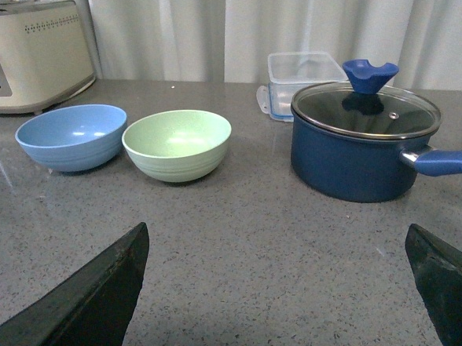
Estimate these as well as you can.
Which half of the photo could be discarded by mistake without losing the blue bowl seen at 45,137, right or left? right
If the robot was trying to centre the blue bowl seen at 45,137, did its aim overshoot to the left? no
